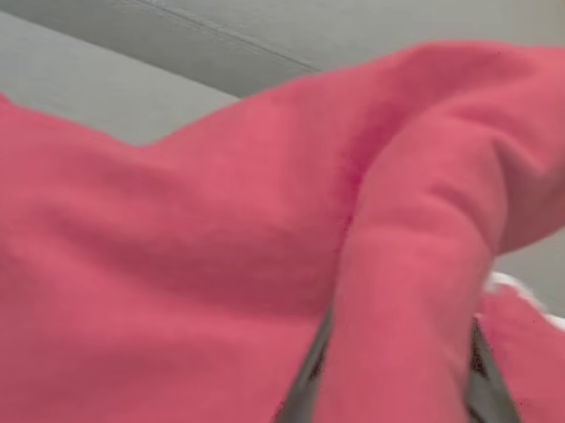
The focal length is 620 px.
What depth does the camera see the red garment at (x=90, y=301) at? 4.5 inches.
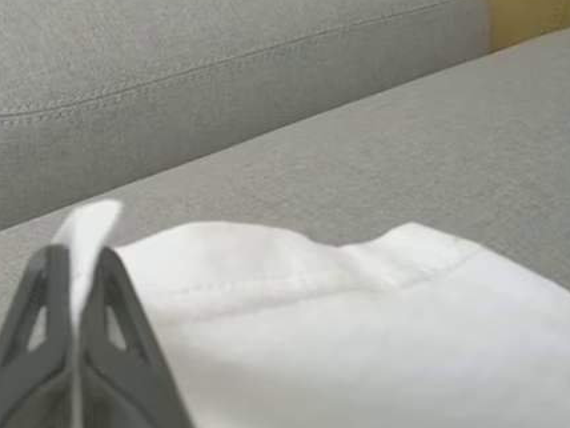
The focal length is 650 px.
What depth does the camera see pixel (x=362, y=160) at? 13.9 inches.
